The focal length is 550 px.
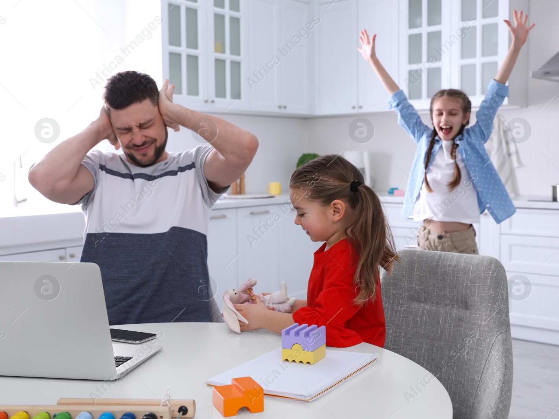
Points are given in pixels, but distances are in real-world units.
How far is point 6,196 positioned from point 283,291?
8.10ft

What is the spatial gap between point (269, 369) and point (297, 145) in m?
3.92

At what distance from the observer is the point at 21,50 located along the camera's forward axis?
127 inches

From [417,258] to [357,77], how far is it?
303cm

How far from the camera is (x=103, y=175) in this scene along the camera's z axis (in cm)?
169

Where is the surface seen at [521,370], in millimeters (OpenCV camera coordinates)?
(1245, 831, 2835)

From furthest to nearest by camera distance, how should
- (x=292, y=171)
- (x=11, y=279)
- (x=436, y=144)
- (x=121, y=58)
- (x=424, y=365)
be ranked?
1. (x=292, y=171)
2. (x=121, y=58)
3. (x=436, y=144)
4. (x=424, y=365)
5. (x=11, y=279)

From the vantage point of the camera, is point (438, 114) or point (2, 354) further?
point (438, 114)

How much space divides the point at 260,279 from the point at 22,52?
6.68ft

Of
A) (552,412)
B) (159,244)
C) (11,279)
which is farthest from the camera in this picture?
(552,412)

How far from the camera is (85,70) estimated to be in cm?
349

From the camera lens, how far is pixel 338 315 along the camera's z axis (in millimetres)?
1177

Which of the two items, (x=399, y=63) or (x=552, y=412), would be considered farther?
(x=399, y=63)

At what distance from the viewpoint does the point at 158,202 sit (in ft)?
5.52

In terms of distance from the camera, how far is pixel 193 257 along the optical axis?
1681 mm

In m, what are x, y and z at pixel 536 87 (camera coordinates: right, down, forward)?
(1.73, -0.82, 3.71)

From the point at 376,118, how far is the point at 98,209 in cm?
316

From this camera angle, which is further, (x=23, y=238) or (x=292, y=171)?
(x=292, y=171)

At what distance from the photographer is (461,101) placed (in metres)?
2.68

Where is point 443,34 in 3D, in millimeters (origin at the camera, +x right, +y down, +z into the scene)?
(1121, -1196, 3774)

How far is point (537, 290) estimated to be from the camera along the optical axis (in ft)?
10.7

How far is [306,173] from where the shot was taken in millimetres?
1371

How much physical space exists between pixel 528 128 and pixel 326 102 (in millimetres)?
1513
